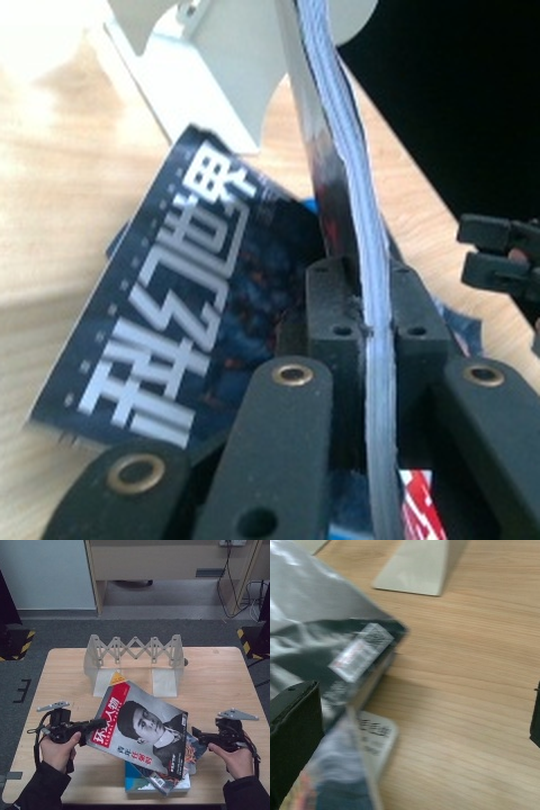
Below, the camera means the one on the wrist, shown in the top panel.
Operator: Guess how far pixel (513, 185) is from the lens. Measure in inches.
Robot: Approximately 45.3 inches.
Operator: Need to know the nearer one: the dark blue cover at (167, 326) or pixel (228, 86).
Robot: The dark blue cover at (167, 326) is closer to the camera.
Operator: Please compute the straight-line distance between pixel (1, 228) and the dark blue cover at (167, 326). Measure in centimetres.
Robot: The distance is about 10.6 centimetres.
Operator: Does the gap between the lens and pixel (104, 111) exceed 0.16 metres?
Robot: Yes.
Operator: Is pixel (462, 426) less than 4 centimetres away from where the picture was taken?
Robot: No.
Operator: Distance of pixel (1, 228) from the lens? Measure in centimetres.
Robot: It's roughly 24.5 centimetres from the lens.
